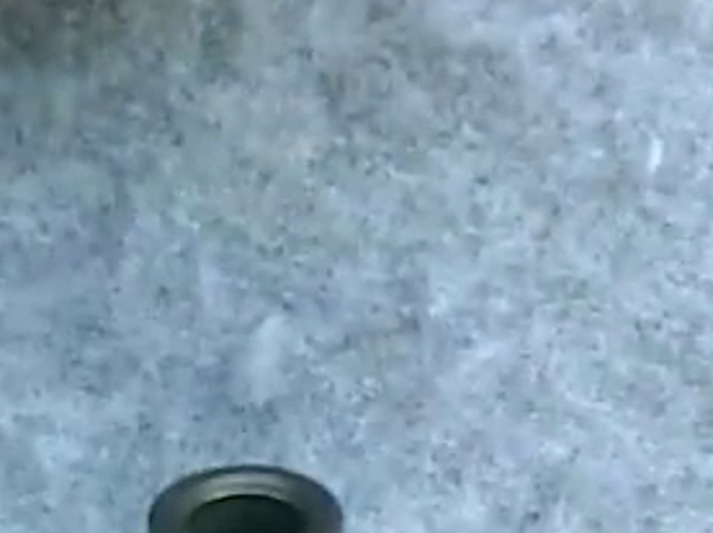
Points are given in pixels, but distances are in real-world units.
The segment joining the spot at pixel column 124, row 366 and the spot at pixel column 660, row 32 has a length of 7.7 centimetres.
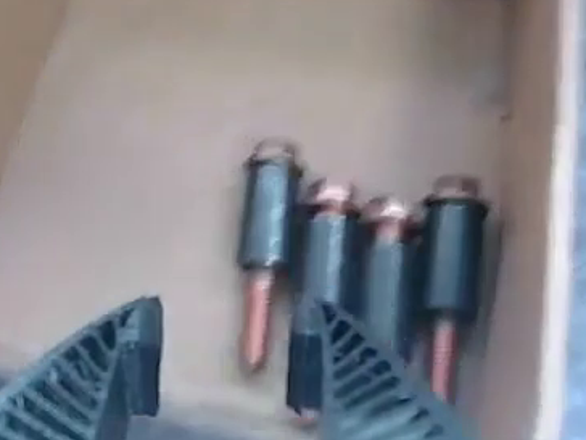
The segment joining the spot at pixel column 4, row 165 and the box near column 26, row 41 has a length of 5.0 centimetres.
